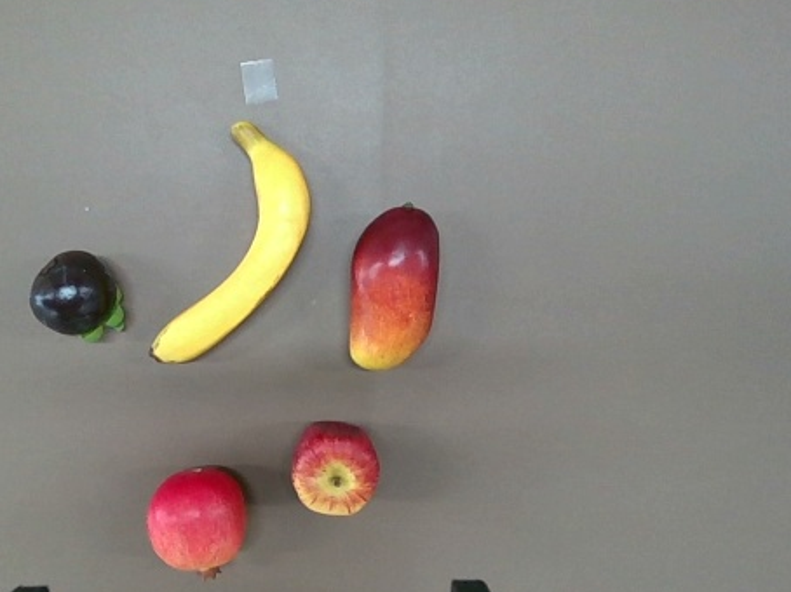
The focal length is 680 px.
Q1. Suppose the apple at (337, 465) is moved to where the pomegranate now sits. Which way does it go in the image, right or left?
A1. left

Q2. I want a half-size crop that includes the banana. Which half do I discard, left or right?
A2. right

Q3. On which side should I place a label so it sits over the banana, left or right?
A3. left

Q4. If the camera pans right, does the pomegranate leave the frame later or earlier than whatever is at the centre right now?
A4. earlier

